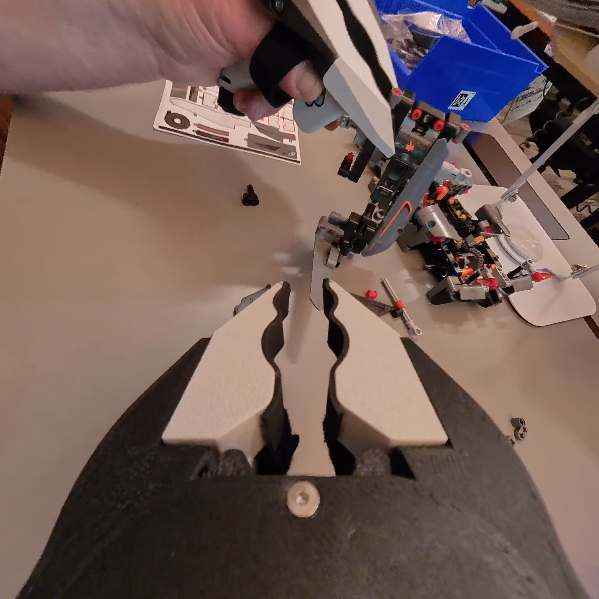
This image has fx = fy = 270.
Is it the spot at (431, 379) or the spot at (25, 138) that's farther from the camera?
spot at (25, 138)
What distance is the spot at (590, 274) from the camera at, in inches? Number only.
15.7
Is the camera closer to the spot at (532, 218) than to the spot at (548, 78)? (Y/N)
Y
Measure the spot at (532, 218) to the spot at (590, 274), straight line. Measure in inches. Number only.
4.6
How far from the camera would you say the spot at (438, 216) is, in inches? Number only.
10.7
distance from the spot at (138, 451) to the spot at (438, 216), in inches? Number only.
11.7
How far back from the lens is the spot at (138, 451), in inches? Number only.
2.3
